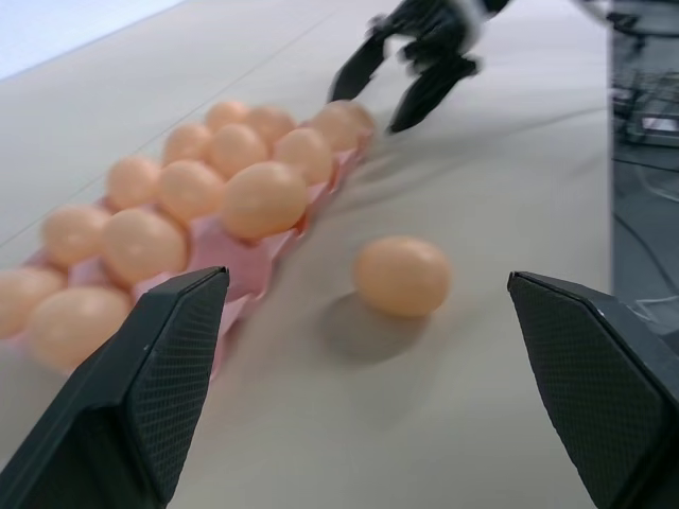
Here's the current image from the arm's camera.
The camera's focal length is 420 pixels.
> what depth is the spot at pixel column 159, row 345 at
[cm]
roughly 6.4 centimeters
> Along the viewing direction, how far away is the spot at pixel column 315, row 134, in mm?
roughly 241 millimeters
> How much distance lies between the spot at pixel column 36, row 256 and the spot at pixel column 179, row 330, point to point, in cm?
roughly 18.6 centimeters
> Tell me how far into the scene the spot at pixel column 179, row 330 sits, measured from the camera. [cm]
roughly 7.1 centimeters
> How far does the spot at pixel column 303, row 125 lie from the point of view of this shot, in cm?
roughly 28.0 centimeters
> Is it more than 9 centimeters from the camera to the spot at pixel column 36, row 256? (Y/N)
Y
